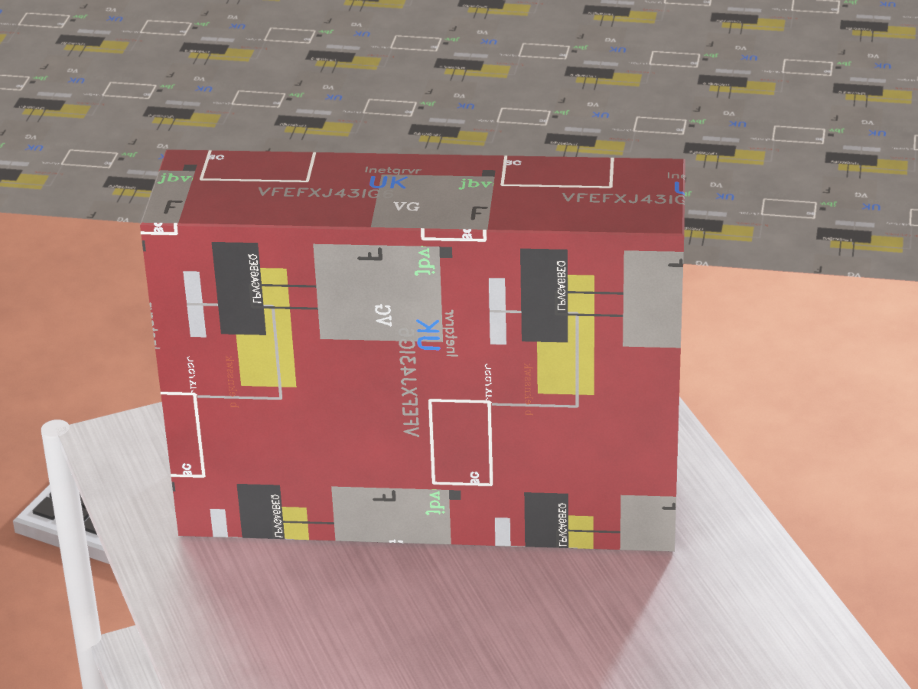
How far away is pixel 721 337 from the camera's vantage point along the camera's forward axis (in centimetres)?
175.4

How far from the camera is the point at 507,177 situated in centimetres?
106.0

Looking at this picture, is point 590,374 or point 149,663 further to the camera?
point 149,663

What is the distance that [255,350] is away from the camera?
1.073 meters

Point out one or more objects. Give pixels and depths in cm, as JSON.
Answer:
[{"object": "box", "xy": [419, 346], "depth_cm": 106.4}]

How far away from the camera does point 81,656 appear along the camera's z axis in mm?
1292

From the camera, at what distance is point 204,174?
3.511ft

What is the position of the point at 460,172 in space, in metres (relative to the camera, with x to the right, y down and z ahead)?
(0.001, -0.075, 1.065)

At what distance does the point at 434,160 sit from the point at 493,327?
81 millimetres

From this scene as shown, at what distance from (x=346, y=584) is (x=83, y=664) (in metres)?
0.246

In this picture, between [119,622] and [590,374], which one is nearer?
[590,374]

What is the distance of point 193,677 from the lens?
3.481 ft

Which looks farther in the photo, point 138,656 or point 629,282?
point 138,656

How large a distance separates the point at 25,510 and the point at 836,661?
69.9 centimetres

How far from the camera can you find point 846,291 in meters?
1.798

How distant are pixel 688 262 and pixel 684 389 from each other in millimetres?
1554

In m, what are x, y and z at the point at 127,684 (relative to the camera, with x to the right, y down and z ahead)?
(-0.172, 0.176, 1.263)

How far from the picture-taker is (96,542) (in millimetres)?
1565
